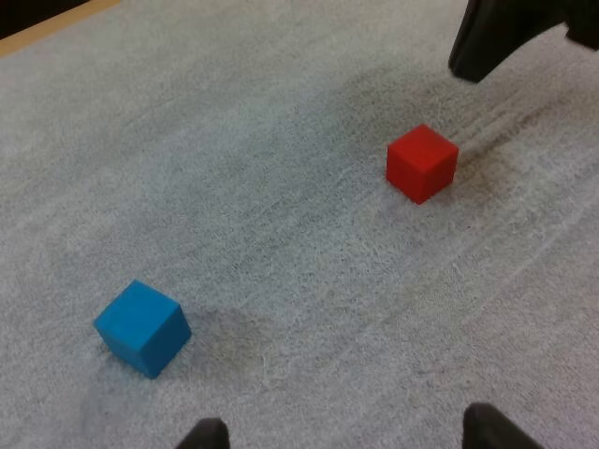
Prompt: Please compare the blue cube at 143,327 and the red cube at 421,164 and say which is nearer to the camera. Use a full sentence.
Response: Of the red cube at 421,164 and the blue cube at 143,327, the one nearer the lens is the blue cube.

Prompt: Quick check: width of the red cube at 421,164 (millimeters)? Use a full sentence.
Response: Width-wise, the red cube at 421,164 comes in at 37 millimeters.

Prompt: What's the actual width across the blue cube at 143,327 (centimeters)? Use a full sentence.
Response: The span of the blue cube at 143,327 from edge to edge is 3.5 centimeters.

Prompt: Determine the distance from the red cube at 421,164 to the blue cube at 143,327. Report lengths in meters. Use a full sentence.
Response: The estimated distance from the blue cube at 143,327 to the red cube at 421,164 is 0.151 meters.

